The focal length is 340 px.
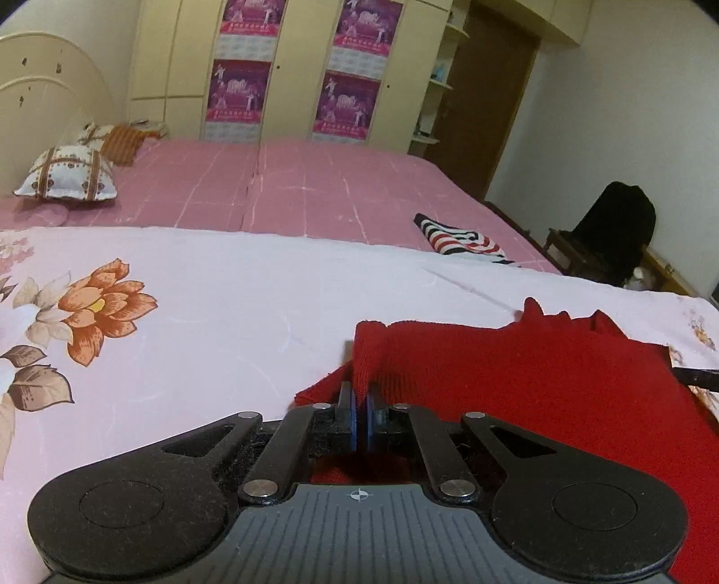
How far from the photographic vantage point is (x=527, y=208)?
261.8 centimetres

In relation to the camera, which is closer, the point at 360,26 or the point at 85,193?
the point at 85,193

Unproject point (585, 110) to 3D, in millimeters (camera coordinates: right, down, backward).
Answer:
(1814, -1587, -1830)

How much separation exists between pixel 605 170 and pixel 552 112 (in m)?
0.808

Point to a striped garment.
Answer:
[463,241]

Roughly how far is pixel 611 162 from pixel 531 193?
896 mm

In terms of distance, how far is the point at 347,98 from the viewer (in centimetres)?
186.5

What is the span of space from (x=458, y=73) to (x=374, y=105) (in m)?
0.902

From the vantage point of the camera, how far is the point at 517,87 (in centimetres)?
222.5

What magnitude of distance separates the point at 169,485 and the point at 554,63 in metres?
3.469

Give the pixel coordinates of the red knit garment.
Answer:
(517,382)

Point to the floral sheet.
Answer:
(202, 324)

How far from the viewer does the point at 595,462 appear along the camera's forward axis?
59 millimetres

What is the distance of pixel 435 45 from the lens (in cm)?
165.7

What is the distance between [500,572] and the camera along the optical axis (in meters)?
0.039

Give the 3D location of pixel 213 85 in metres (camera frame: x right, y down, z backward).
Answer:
(-0.912, -1.423, -1.617)

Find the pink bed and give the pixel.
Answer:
(315, 189)

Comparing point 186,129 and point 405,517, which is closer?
point 405,517

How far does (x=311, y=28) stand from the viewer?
4.927 feet

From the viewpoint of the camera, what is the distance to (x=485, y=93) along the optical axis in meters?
2.248
